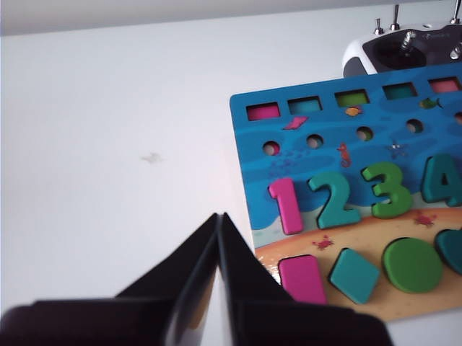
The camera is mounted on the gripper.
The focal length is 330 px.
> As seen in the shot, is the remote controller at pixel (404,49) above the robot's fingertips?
yes
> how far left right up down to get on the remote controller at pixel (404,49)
155 mm to the right, 45 mm up
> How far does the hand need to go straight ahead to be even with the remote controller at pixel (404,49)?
around 225 mm
